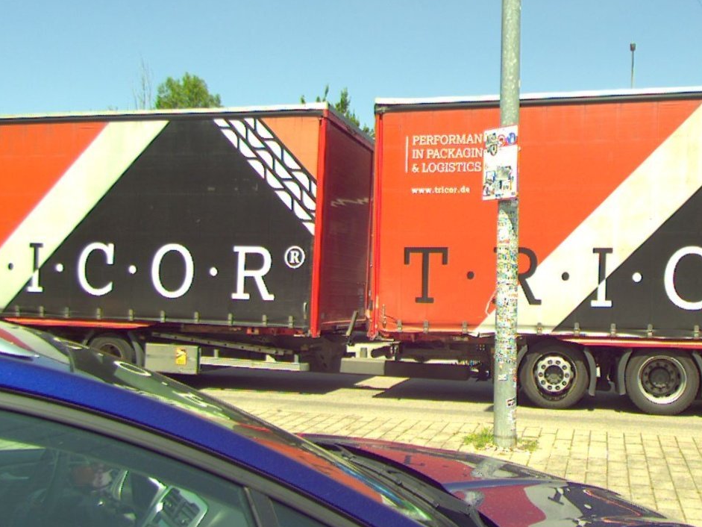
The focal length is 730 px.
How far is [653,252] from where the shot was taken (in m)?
8.99

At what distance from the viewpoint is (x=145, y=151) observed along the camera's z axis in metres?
11.3

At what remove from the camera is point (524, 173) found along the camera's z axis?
9516mm

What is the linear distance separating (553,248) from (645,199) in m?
1.28

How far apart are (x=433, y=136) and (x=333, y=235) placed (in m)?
1.87

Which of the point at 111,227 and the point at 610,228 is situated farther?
the point at 111,227

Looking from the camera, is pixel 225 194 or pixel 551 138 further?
pixel 225 194

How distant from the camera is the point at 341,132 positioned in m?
10.3

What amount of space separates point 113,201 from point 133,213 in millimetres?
395

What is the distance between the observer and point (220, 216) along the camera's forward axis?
10831 millimetres

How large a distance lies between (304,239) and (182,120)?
2428 millimetres

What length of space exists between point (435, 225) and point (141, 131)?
4.72 metres

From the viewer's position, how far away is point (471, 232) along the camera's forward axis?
972 cm

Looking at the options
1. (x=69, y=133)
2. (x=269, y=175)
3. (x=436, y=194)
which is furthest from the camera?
(x=69, y=133)

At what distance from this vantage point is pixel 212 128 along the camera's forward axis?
430 inches

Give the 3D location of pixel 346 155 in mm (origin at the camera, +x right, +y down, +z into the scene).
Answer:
(-47, -1414, 10224)

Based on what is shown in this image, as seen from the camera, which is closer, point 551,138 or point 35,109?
point 551,138

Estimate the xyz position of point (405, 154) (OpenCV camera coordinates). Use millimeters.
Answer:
(747, -1418, 10009)

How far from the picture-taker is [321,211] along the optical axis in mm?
12114

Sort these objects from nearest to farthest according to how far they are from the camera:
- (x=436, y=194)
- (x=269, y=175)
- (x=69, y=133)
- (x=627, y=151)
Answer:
(x=627, y=151) → (x=436, y=194) → (x=269, y=175) → (x=69, y=133)

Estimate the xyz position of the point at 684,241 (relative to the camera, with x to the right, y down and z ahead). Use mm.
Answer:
(4168, -269, 8909)

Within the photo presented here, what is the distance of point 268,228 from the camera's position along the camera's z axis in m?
10.7

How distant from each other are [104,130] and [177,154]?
1.30m
